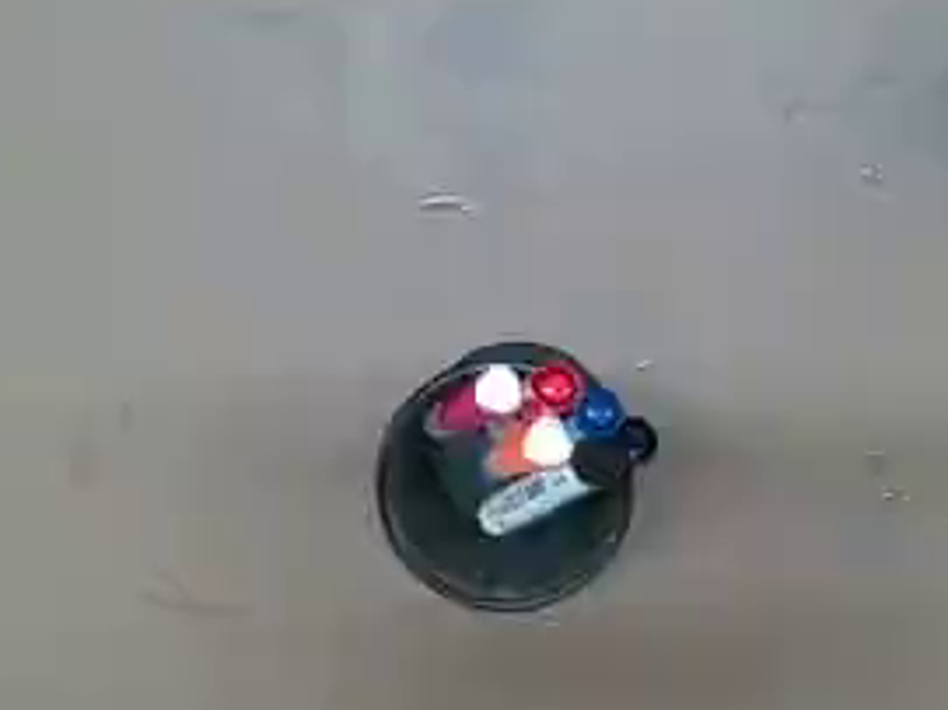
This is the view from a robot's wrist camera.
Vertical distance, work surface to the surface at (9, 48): 0.000 m.
